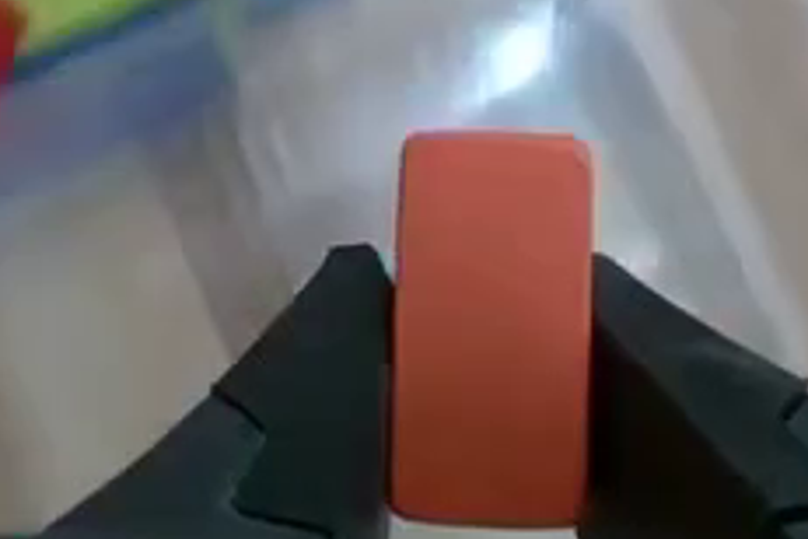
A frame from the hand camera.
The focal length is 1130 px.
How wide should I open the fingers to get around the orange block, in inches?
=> 0.6 inches.
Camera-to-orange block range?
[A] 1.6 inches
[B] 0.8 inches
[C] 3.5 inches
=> [C]
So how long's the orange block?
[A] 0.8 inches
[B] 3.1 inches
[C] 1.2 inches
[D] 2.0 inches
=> [C]
